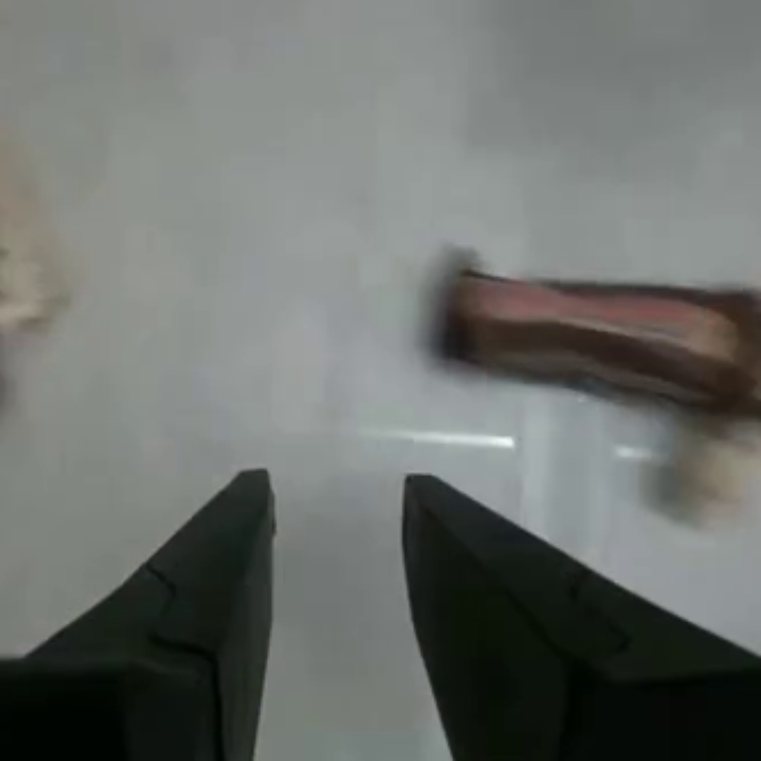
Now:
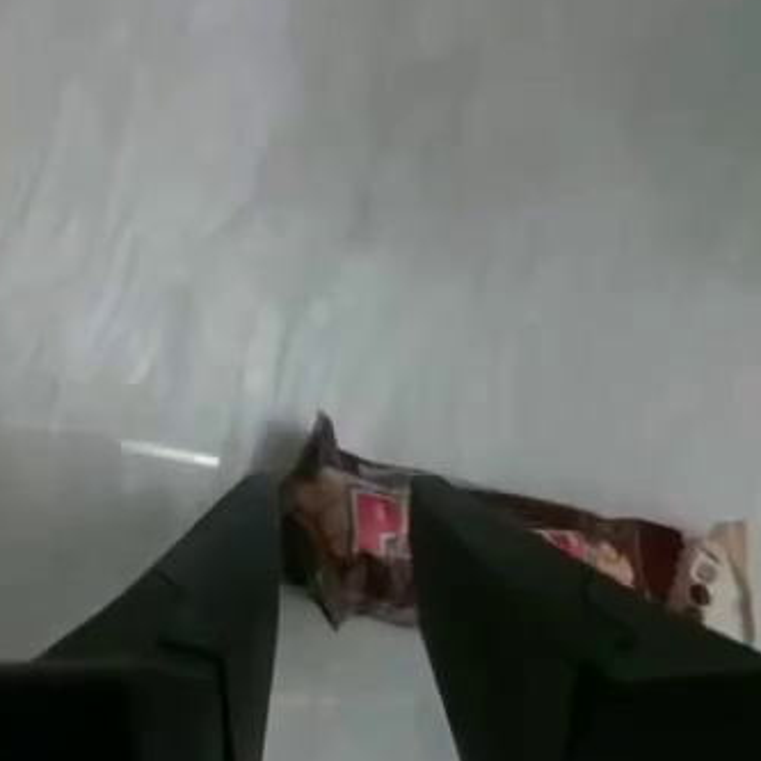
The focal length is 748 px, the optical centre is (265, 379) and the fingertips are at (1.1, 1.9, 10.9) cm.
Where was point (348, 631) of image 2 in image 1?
[525, 387]
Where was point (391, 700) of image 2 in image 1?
[580, 445]
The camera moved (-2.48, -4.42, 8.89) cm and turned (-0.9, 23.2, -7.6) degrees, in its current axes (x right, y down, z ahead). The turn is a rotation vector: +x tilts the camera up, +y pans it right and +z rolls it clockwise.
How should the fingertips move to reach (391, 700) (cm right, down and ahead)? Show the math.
In image 1: (580, 445)
Lens distortion: small
With the camera's turn undone = (580, 445) rotated by (0.9, -23.2, 7.6) degrees = (251, 447)
Shift in y = 447 − 700 = -253 px
Pixels from centre = 447 − 379 = 68 px
Depth = (focal length × move down − pixels from centre × move ahead) / shift = (748 × (-4.42) − 68 × 8.89) / (-253) = (-3306.16 − 604.52) / (-253) = -3910.68 / (-253) = 15.5 cm
Right of the camera = (x − centre x) × depth / focal length = (391 − 265) × 15.5 / 748 = 2.6 cm
Down from the camera = (y − centre y) × depth / focal length = (700 − 379) × 15.5 / 748 = 6.7 cm
Offset = (right, down, depth) − fingertips = (2.6, 6.7, 15.5) − (1.1, 1.9, 10.9) = (1.5, 4.8, 4.6) cm
If I closed now, would that point be between the fingertips? no
